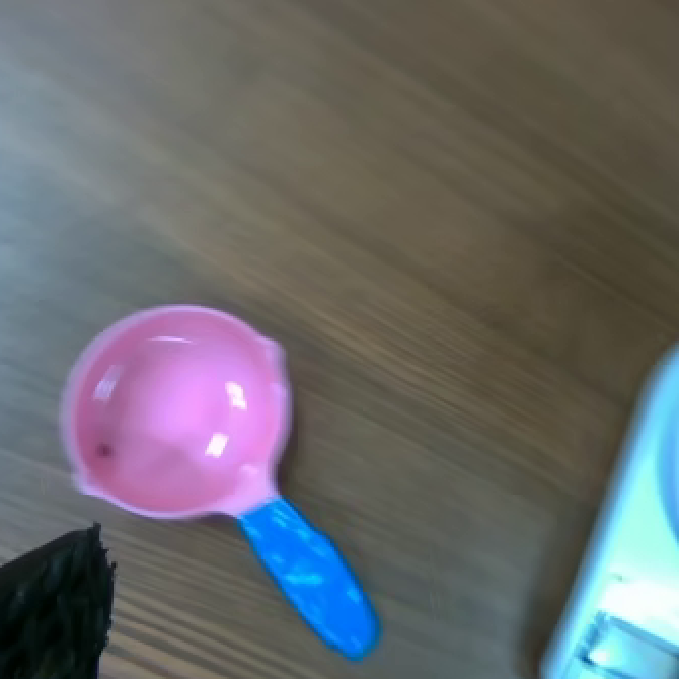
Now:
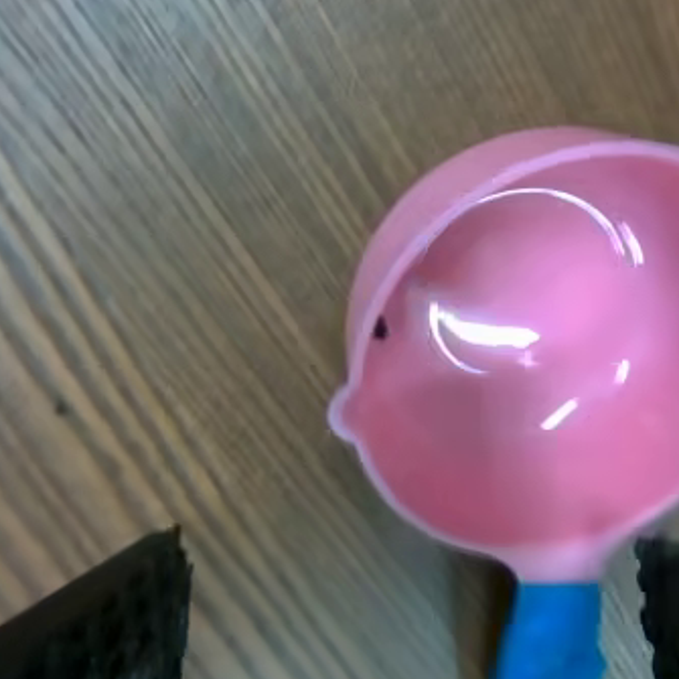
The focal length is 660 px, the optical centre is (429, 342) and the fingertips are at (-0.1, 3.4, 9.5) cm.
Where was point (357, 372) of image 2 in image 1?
[82, 466]
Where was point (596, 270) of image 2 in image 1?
[198, 374]
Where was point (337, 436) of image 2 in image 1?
[87, 495]
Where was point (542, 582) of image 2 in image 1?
[244, 509]
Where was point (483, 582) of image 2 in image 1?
[212, 527]
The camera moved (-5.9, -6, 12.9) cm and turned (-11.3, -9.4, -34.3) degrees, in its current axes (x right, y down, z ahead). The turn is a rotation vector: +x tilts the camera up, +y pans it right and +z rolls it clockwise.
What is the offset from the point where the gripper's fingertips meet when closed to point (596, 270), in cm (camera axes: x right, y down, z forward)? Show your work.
Same point in image 1: (198, 374)
Lens distortion: small
Without the rotation = (198, 374) rotated by (11.3, 9.4, 34.3) degrees = (363, 148)
Parallax in x = 363 − 596 = -233 px
Pixels from centre = 363 − 429 = -66 px
Depth = (focal length × move right − pixels from centre × move ahead) ÷ parallax = (660 × (-5.9) − (-66) × 12.9) ÷ (-233) = (-3894 − (-851.4)) ÷ (-233) = -3042.6 ÷ (-233) = 13.1 cm
Right of the camera = (x − centre x) × depth ÷ focal length = (596 − 429) × 13.1 ÷ 660 = 3.3 cm
Down from the camera = (y − centre y) × depth ÷ focal length = (270 − 342) × 13.1 ÷ 660 = -1.4 cm
From the fingertips = (right, down, depth) − fingertips = (3.3, -1.4, 13.1) − (-0.1, 3.4, 9.5) = (3.4, -4.8, 3.6) cm
Would the fingertips close on that exact spot? no
